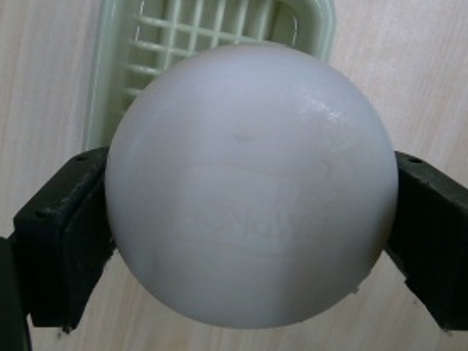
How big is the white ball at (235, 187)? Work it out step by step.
Actual size ~ 6.1 cm
Opposite edges: (105, 187), (395, 187)
Size in pixels = 395 - 105 = 290 px
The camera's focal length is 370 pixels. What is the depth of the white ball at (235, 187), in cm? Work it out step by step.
Distance = focal length * actual size / size in pixels = 370 * 6.1 / 290 = 7.8 cm
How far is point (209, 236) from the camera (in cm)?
7.4
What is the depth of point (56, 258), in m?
0.066
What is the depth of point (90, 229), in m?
0.078
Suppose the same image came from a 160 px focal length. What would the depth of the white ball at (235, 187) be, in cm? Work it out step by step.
Distance = focal length * actual size / size in pixels = 160 * 6.1 / 290 = 3.4 cm
